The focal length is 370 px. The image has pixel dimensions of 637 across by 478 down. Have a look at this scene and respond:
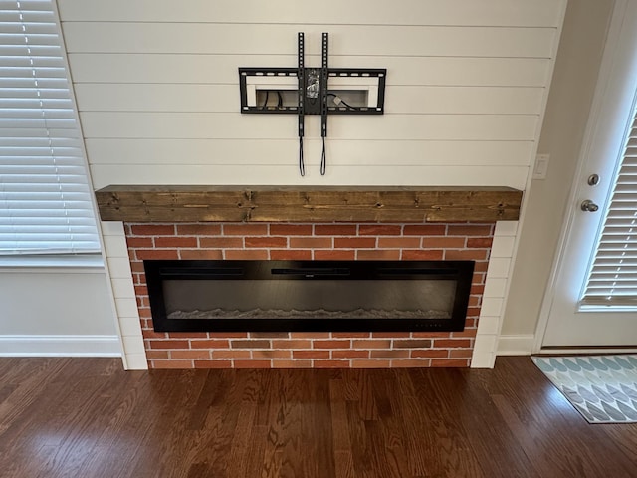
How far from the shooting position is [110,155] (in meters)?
1.73

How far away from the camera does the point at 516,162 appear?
1765 mm

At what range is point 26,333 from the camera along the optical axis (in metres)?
2.18

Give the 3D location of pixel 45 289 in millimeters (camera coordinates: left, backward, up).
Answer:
(1570, -2102, -289)

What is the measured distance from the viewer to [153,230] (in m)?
1.84

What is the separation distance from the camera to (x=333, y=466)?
1.53 metres

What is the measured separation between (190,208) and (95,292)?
0.93 meters

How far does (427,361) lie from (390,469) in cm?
72

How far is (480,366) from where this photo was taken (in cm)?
213

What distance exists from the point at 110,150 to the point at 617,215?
8.72ft

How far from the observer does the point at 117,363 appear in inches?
84.1

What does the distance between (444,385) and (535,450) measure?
48cm

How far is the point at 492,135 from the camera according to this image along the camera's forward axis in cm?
173

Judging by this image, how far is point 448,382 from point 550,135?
4.63 ft

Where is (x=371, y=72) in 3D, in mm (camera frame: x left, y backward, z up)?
(-235, -1613, 735)

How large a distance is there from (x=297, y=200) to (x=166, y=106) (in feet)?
2.39

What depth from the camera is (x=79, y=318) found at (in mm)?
2156

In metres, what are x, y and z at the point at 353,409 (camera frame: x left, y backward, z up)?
(-0.18, -1.83, -0.85)

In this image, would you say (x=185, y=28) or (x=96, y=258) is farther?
(x=96, y=258)

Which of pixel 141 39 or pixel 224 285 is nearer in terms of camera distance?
pixel 141 39

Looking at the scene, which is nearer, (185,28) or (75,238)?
(185,28)
